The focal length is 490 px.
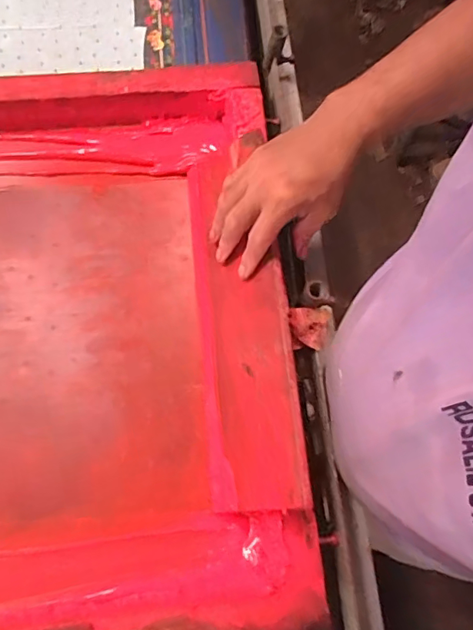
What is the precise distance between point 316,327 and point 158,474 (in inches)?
8.87

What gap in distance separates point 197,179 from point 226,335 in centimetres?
20.9

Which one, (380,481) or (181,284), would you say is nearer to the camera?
(380,481)

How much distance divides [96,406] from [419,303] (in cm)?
34.6

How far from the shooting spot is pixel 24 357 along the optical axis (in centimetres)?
53.3

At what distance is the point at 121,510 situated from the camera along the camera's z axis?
0.494 meters

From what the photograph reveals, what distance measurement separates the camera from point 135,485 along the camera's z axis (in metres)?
0.501

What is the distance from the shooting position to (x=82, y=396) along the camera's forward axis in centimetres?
52.5

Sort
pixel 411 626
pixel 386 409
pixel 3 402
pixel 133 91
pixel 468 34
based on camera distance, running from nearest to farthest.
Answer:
pixel 386 409 → pixel 468 34 → pixel 3 402 → pixel 133 91 → pixel 411 626

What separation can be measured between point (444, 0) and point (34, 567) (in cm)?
227.8

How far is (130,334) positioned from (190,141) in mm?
264

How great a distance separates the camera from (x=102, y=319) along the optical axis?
0.552 metres

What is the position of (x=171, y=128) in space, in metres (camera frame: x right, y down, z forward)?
(-0.084, -0.241, 0.633)

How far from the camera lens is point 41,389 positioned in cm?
52.4

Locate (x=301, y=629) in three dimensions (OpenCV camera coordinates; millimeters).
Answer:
(58, 280, 434)

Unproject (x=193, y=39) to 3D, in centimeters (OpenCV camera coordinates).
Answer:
(-6.4, -40.6, 72.2)

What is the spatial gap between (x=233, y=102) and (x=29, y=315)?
1.156ft

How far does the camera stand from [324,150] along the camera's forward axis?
45.9 centimetres

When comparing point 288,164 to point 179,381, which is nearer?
point 288,164

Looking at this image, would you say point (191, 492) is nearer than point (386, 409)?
No

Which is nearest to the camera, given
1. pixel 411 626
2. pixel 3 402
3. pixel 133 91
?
pixel 3 402

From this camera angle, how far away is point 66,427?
0.516 meters

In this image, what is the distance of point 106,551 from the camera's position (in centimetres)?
48.1
